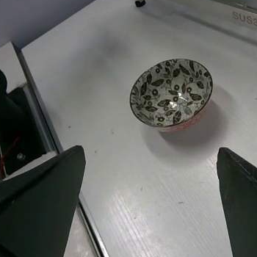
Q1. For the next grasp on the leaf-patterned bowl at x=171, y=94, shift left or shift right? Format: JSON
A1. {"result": "right"}

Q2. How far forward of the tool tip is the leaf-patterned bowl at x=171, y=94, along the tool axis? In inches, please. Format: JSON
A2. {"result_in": 9.2}

